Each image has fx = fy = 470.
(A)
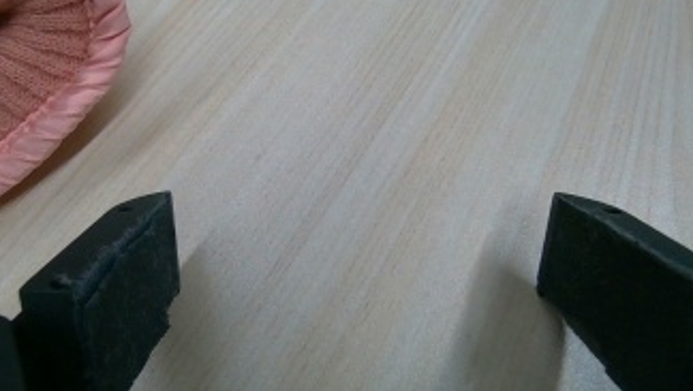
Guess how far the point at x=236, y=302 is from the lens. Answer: The estimated depth of the point at x=236, y=302 from the camera is 0.101 m.
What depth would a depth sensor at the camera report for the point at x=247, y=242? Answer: The point at x=247, y=242 lies at roughly 0.108 m from the camera.
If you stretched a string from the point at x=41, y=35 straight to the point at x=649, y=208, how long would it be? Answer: Between the point at x=41, y=35 and the point at x=649, y=208, the distance is 0.149 m.
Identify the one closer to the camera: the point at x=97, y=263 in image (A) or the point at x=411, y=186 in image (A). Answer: Of the two, the point at x=97, y=263 in image (A) and the point at x=411, y=186 in image (A), the one nearest the camera is the point at x=97, y=263 in image (A).
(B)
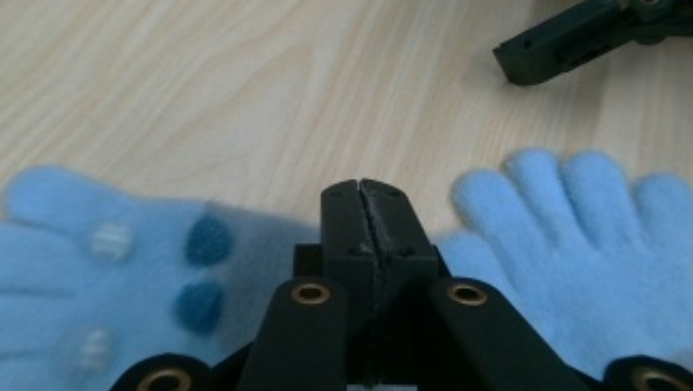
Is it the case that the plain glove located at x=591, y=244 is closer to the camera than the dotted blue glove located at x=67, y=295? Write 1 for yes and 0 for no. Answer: 0
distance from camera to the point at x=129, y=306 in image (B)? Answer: The depth at the point at x=129, y=306 in image (B) is 0.121 m.
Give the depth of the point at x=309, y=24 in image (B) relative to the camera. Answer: From the lens, the point at x=309, y=24 in image (B) is about 0.186 m away.
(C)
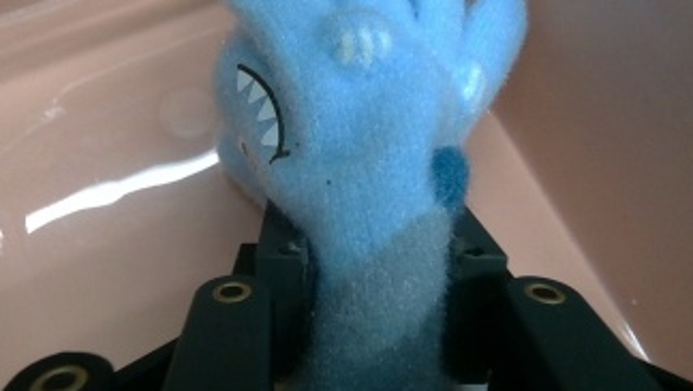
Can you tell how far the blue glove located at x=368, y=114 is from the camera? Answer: The image puts the blue glove located at x=368, y=114 at a depth of 0.086 m.
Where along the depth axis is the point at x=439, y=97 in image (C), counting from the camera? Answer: The range from the camera to the point at x=439, y=97 in image (C) is 0.089 m.
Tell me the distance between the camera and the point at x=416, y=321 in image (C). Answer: The point at x=416, y=321 in image (C) lies at roughly 0.077 m from the camera.
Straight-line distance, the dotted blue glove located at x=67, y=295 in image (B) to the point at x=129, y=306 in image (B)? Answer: The actual distance between the dotted blue glove located at x=67, y=295 in image (B) and the point at x=129, y=306 in image (B) is close to 0.017 m.
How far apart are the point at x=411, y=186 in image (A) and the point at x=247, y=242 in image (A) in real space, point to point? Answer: The point at x=247, y=242 in image (A) lies at a distance from the point at x=411, y=186 in image (A) of about 0.043 m.
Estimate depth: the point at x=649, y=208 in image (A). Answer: The camera sees the point at x=649, y=208 in image (A) at a depth of 0.119 m.
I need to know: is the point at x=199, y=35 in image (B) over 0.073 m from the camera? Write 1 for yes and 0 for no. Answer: 1
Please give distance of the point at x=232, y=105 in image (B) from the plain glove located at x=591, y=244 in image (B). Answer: Measured point to point, the point at x=232, y=105 in image (B) and the plain glove located at x=591, y=244 in image (B) are 0.125 m apart.
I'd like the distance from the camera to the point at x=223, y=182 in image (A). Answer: Along the camera's viewing axis, the point at x=223, y=182 in image (A) is 0.114 m out.
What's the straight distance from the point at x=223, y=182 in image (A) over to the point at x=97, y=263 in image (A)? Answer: The distance from the point at x=223, y=182 in image (A) to the point at x=97, y=263 in image (A) is 0.054 m.
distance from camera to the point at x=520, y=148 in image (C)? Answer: Looking through the camera, the point at x=520, y=148 in image (C) is about 0.156 m away.
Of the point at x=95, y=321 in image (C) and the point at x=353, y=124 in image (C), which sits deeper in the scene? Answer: From the camera's viewpoint, the farther of the point at x=95, y=321 in image (C) and the point at x=353, y=124 in image (C) is the point at x=95, y=321 in image (C).
